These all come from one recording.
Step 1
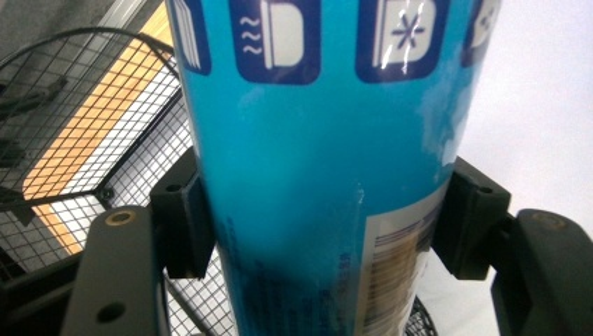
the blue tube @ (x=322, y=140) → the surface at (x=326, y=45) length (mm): 16
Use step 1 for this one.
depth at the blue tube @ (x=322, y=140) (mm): 55
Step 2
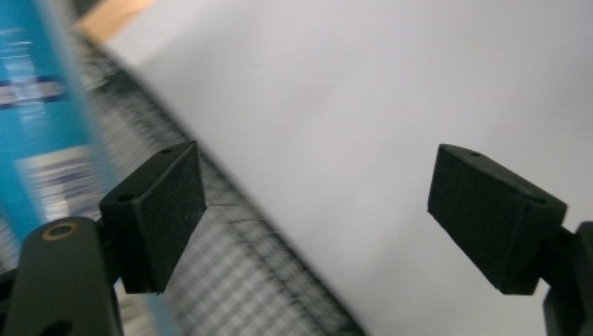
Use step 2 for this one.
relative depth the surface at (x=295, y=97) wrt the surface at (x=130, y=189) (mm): 193
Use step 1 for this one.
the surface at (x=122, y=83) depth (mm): 325
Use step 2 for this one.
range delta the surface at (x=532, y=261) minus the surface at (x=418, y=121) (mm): -182
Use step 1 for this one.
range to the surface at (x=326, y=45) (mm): 48
